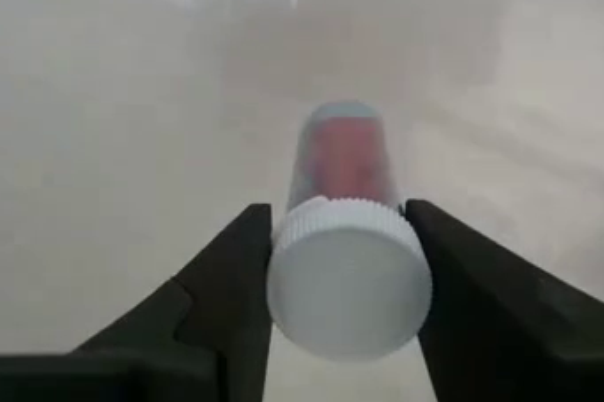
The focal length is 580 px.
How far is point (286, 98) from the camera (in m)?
0.225
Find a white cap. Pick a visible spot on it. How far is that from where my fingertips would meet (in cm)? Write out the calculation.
Where the fingertips would meet: pixel (350, 234), depth ≈ 10.9 cm
White cap: pixel (351, 273), depth ≈ 8.5 cm
Forward = object depth − fingertip depth = 8.5 − 10.9 = -2.4 cm
Right of the fingertips ≈ -0.2 cm
Down from the fingertips ≈ 0.2 cm
Straight-line distance = √(forward² + right² + down²) = √((-2.4)² + (-0.2)² + 0.2²) = 2.4 cm
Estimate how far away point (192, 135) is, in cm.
23.6
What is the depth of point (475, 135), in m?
0.216
